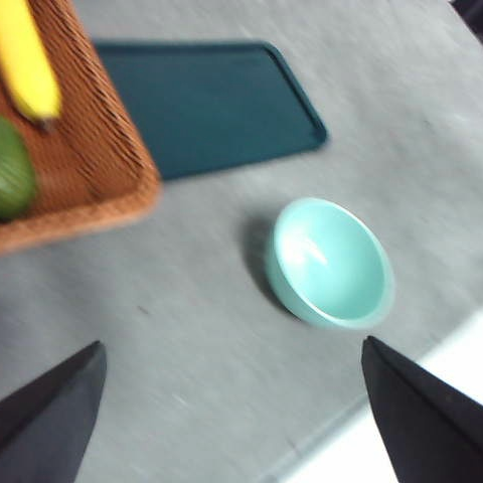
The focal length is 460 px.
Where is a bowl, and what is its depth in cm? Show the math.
Pixel: (330, 274)
Opposite edges: (265, 258), (391, 267)
Span in pixels = √((391 − 265)² + (267 − 258)²) = 126 px
Real span ≈ 12.3 cm
Distance = focal length × real span ÷ span in pixels = 460 × 12.3 ÷ 126 = 44.9 cm
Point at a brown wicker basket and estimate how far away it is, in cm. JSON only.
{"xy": [98, 175], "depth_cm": 37.7}
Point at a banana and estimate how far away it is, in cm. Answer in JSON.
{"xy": [8, 22], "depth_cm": 36.6}
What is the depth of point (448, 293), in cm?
53.6
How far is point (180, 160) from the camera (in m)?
0.448
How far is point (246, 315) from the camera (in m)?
0.405
